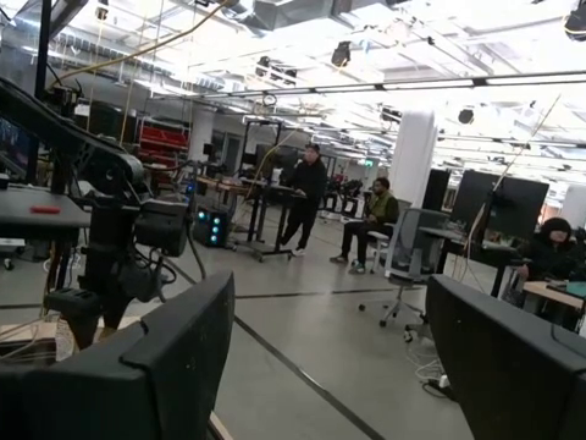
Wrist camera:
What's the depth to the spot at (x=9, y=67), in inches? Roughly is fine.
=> About 46 in from the camera.
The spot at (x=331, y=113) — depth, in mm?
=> Depth: 5711 mm.
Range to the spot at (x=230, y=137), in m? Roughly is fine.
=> Approximately 5.69 m.
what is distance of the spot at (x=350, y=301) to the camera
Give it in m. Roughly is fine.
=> I'd estimate 4.22 m.
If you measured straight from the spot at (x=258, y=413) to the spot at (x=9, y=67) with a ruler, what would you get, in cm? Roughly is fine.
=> My estimate is 186 cm.
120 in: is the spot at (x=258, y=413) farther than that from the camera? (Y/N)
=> N
